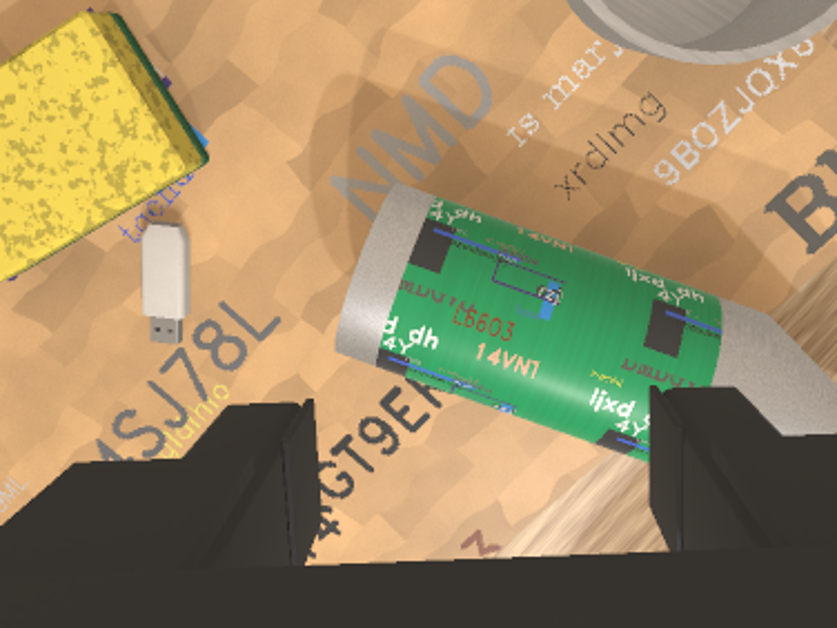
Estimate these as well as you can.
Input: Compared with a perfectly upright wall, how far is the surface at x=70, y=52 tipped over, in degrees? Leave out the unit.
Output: 90
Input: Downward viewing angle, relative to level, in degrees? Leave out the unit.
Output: 68
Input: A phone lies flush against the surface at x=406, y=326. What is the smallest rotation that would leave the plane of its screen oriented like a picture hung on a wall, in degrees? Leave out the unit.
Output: 84
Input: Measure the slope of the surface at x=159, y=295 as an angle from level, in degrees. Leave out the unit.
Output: 0
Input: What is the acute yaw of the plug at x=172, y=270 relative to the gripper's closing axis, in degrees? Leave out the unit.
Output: 83
